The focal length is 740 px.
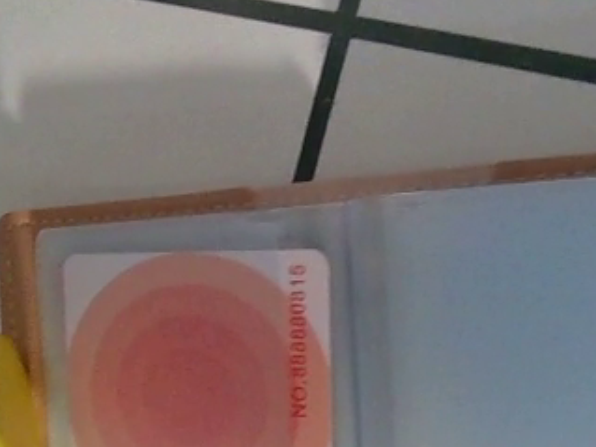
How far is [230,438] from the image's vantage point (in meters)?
0.13

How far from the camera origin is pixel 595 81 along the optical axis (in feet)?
0.41

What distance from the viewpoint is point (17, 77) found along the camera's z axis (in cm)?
16.1

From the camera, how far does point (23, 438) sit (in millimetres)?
126

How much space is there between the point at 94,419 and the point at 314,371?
48 mm

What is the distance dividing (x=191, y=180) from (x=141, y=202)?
1.2 centimetres

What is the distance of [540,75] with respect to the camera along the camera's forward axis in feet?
0.42

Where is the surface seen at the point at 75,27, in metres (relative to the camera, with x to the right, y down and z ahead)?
(-0.047, -0.041, 0.157)

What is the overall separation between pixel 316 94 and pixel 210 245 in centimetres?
3.4

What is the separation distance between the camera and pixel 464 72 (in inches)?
5.16

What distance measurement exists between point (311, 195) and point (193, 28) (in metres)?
0.04

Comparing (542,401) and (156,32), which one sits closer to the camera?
(542,401)

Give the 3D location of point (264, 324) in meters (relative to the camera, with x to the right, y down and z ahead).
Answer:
(-0.006, 0.018, 0.133)

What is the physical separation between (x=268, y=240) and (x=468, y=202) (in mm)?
36

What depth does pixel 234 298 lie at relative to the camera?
0.14 meters

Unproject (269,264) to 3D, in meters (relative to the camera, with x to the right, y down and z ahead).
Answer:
(-0.005, 0.008, 0.134)

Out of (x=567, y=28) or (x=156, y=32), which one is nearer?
(x=567, y=28)

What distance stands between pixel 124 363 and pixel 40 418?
24 millimetres

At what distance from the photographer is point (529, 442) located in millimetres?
124

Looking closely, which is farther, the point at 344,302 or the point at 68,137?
the point at 68,137

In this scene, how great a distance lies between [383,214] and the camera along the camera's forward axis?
134mm
